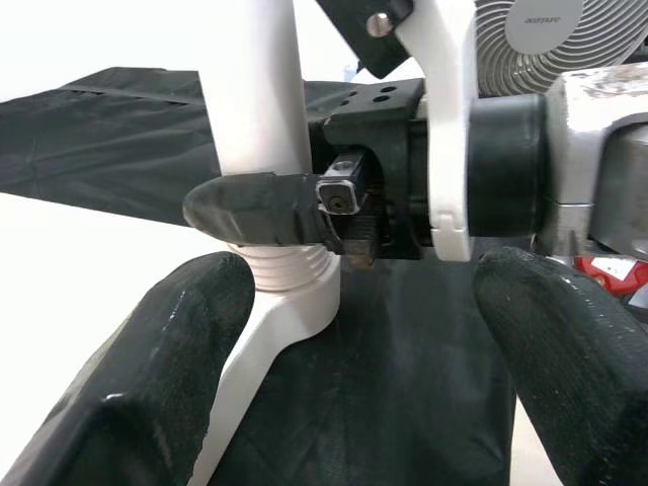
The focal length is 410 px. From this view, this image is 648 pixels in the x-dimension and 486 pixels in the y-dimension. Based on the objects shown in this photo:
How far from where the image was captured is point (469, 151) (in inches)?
4.46

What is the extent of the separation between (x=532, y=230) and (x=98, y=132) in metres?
0.442

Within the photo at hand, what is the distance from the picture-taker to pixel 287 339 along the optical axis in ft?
0.651

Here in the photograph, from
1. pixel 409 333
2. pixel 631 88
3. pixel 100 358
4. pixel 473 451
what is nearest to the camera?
pixel 100 358

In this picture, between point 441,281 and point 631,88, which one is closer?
point 631,88

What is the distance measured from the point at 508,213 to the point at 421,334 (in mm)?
101

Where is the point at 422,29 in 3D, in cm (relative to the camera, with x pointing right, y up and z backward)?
(2.2, 5.0, -9.6)

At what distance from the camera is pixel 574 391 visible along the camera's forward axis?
2.55 inches

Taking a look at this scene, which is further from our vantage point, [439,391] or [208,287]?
[439,391]

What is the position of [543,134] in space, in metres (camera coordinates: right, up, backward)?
(0.057, 0.029, -0.110)

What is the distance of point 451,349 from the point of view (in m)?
0.194

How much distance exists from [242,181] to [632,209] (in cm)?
11.3

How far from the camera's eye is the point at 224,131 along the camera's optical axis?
147 mm

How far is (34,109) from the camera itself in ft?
1.666

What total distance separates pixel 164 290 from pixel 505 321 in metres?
0.069

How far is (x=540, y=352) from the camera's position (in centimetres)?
7.4

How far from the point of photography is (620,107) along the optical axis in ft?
0.318

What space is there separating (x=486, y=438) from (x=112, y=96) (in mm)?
551

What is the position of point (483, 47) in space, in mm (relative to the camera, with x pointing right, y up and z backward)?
(165, 209, -438)

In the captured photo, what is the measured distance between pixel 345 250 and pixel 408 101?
0.048 metres

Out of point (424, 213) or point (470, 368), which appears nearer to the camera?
point (424, 213)

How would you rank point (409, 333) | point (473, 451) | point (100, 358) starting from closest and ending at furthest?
point (100, 358) → point (473, 451) → point (409, 333)

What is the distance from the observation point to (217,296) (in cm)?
8.3
